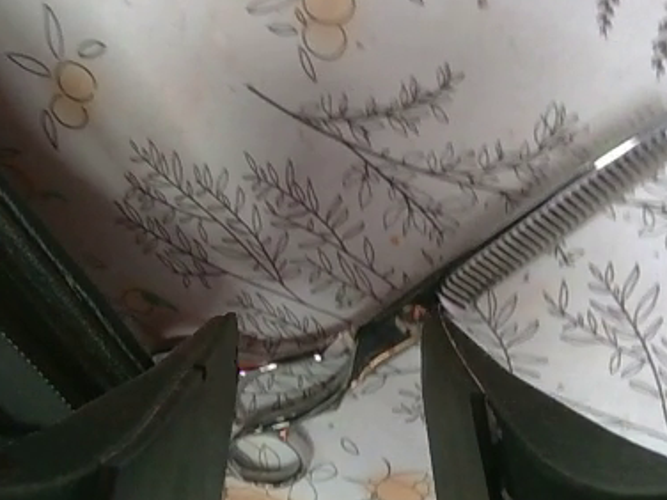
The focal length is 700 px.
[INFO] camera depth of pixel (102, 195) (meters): 0.168
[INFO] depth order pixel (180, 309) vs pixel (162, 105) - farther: pixel (180, 309)
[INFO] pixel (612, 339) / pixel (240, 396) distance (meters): 0.097
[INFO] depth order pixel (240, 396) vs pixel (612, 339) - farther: pixel (240, 396)
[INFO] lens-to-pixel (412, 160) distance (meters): 0.145
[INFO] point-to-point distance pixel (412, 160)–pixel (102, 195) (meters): 0.076
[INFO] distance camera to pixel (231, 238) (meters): 0.165
